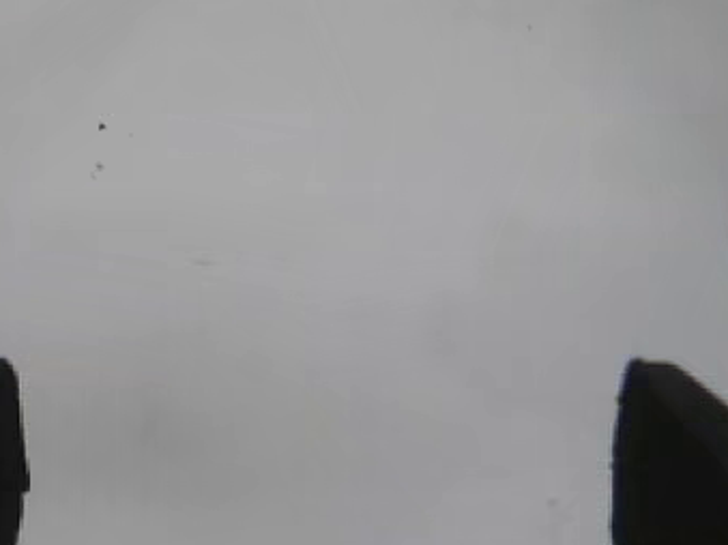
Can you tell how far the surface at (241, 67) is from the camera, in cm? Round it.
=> Estimated at 44 centimetres.
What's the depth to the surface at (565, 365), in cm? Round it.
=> About 38 centimetres.
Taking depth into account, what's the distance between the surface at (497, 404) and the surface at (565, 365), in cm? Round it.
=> I get 3 centimetres.
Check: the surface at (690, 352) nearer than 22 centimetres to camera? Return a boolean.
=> false
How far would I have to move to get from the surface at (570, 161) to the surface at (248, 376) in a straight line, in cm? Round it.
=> Close to 15 centimetres.
